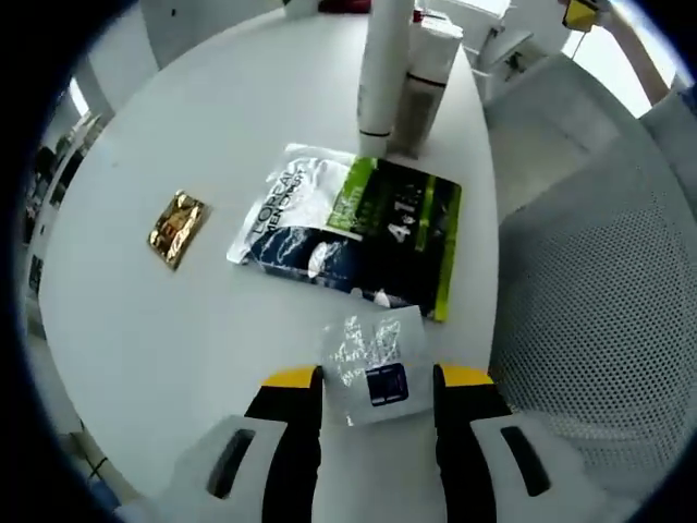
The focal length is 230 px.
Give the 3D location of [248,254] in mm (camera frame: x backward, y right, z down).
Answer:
(-147, -86, -10)

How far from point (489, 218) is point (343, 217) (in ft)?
0.400

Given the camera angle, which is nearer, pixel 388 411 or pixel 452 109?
pixel 388 411

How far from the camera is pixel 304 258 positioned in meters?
0.148

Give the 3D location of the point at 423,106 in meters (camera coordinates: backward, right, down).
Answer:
(-0.129, 0.037, -0.113)

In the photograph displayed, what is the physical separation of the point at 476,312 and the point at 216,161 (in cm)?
26.8

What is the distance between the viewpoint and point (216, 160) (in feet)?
0.571

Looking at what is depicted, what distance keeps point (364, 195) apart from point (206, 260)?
0.434 ft

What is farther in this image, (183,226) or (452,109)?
(452,109)

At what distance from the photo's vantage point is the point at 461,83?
0.844 feet

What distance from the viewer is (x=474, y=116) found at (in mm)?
225

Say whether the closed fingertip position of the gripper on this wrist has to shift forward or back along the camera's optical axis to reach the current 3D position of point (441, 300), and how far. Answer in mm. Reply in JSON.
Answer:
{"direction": "forward", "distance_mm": 24}

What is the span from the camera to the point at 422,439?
0.120 metres

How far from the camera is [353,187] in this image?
0.168 meters

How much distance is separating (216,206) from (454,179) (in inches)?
8.22

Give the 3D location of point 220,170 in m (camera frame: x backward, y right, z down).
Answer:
(-0.171, -0.141, -0.092)

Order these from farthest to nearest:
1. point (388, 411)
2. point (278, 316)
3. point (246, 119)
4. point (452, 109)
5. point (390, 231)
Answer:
point (452, 109)
point (246, 119)
point (390, 231)
point (278, 316)
point (388, 411)

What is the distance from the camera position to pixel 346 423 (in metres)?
0.113

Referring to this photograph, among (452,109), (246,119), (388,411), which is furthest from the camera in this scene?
(452,109)

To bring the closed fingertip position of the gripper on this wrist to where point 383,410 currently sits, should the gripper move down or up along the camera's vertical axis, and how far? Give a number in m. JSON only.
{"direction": "down", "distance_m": 0.031}

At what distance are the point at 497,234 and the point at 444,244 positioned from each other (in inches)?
2.13

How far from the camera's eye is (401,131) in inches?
6.11

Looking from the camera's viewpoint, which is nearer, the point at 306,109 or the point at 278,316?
the point at 278,316

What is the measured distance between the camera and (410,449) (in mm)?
117

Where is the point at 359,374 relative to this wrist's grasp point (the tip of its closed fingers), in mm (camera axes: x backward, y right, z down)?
(3, -3, 10)

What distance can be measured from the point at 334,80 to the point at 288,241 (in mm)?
242

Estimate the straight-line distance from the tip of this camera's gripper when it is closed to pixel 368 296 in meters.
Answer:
0.038
